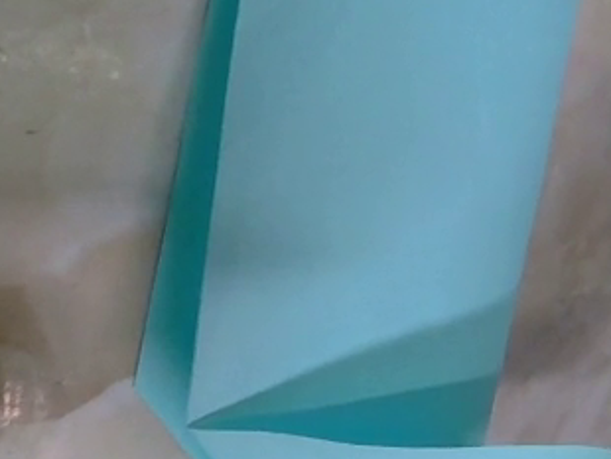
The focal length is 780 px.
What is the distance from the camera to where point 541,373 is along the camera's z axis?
234 millimetres

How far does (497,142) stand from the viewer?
0.531ft

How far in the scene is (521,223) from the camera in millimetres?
182

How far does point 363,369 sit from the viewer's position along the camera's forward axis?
148mm

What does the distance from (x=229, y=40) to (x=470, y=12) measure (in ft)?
0.184

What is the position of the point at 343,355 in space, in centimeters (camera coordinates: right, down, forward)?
(0.7, 2.3, 14.2)

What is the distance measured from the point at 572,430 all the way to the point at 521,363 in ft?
0.257

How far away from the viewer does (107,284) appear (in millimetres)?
102

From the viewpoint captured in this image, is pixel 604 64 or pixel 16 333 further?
pixel 604 64

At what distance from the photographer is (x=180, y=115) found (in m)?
0.102

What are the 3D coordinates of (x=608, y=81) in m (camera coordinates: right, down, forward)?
(0.078, -0.038, 0.198)

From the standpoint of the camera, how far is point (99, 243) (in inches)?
3.91

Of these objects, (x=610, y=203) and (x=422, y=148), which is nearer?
(x=422, y=148)

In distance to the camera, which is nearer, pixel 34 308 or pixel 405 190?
pixel 34 308

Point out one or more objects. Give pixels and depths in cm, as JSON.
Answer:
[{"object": "paper", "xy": [383, 150], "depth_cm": 13.4}]

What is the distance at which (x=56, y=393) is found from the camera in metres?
0.102

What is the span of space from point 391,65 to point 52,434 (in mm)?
77

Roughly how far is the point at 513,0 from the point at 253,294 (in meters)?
0.078
